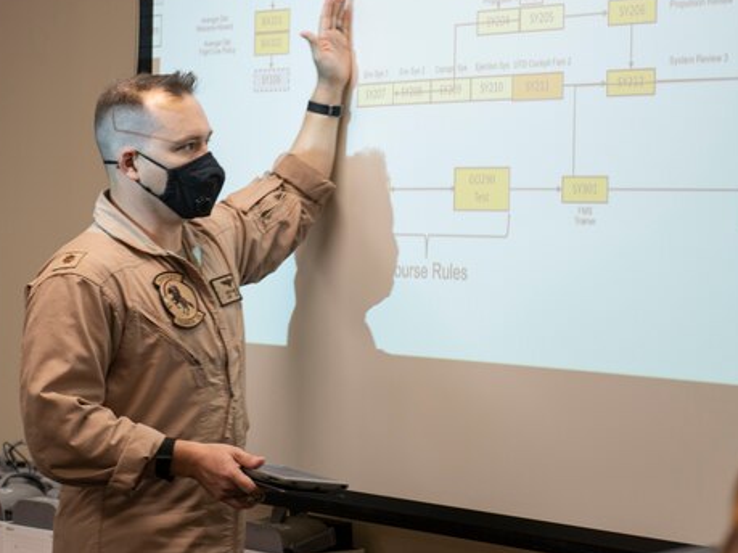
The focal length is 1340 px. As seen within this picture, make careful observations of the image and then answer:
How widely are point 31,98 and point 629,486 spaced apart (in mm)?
2170

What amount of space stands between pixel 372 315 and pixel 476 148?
440 mm

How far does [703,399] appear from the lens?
2.33 metres

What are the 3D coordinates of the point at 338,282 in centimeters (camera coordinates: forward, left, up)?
(289, 7, -1)

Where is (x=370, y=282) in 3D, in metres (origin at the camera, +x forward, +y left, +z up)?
(2.83, 0.00, -0.01)

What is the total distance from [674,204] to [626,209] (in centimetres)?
10

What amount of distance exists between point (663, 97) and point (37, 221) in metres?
2.04

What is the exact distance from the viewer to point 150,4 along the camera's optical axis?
10.8 feet

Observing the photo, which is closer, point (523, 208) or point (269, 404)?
point (523, 208)

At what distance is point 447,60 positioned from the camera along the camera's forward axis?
2.68 meters

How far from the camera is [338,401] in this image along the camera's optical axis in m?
2.90

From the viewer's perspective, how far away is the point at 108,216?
2.57 metres

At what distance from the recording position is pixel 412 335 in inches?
109

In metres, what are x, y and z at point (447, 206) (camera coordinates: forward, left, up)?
(2.69, -0.16, 0.14)

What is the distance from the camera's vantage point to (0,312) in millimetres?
3877

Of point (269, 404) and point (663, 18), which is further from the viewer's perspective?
point (269, 404)

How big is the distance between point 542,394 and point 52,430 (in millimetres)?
913

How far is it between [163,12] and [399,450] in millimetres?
1250

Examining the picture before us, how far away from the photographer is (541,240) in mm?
2535

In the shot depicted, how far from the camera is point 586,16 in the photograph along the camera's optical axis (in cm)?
247

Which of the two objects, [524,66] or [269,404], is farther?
[269,404]
